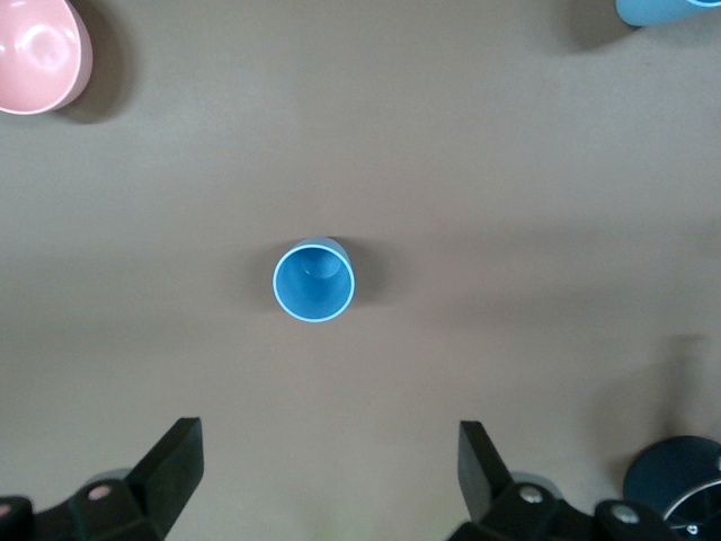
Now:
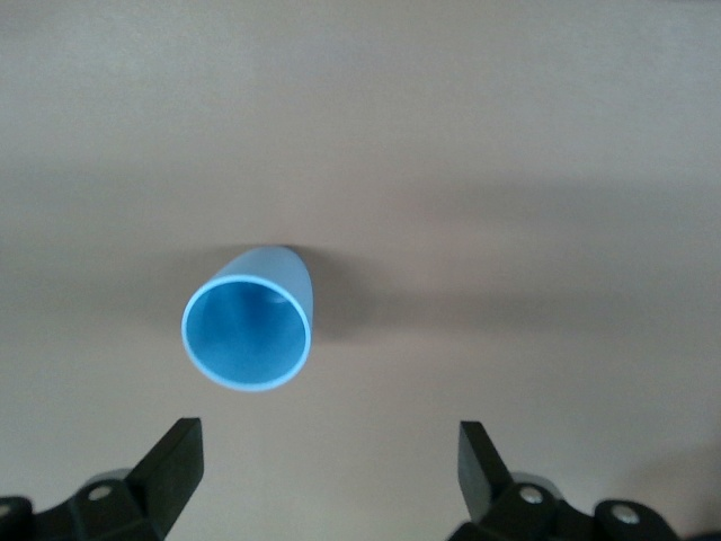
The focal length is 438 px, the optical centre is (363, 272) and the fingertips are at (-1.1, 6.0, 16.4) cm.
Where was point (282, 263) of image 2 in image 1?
[332, 242]
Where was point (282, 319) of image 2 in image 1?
[335, 278]
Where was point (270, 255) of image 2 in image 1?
[323, 239]
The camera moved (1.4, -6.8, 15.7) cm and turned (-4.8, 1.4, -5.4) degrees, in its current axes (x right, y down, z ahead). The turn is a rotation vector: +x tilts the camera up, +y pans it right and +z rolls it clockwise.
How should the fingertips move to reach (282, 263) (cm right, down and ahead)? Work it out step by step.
Match in image 1: (332, 242)
Lens distortion: small
With the camera's turn undone = (332, 242) rotated by (4.8, -1.4, 5.4) degrees = (326, 201)
Parallax in y = 201 - 263 = -62 px
Pixels from centre = 201 - 272 = -71 px
Depth = (focal length * move down - pixels from centre * move ahead) / parallax = (438 * (-6.8) - (-71) * 15.7) / (-62) = (-2978.4 - (-1114.7)) / (-62) = -1863.7 / (-62) = 30.1 cm
Right of the camera = (x - centre x) * depth / focal length = (282 - 363) * 30.1 / 438 = -5.6 cm
Down from the camera = (y - centre y) * depth / focal length = (263 - 272) * 30.1 / 438 = -0.6 cm
From the fingertips = (right, down, depth) - fingertips = (-5.6, -0.6, 30.1) - (-1.1, 6.0, 16.4) = (-4.5, -6.6, 13.7) cm
Is that point where the fingertips would close? no
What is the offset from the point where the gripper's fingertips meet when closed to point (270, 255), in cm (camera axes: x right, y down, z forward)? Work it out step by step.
Match in image 1: (323, 239)
Lens distortion: small
With the camera's turn undone = (323, 239) rotated by (4.8, -1.4, 5.4) degrees = (317, 198)
Parallax in y = 198 - 255 = -57 px
Pixels from centre = 198 - 272 = -74 px
Depth = (focal length * move down - pixels from centre * move ahead) / parallax = (438 * (-6.8) - (-74) * 15.7) / (-57) = (-2978.4 - (-1161.8)) / (-57) = -1816.6 / (-57) = 31.9 cm
Right of the camera = (x - centre x) * depth / focal length = (270 - 363) * 31.9 / 438 = -6.8 cm
Down from the camera = (y - centre y) * depth / focal length = (255 - 272) * 31.9 / 438 = -1.2 cm
From the fingertips = (right, down, depth) - fingertips = (-6.8, -1.2, 31.9) - (-1.1, 6.0, 16.4) = (-5.7, -7.2, 15.5) cm
Is that point where the fingertips would close? no
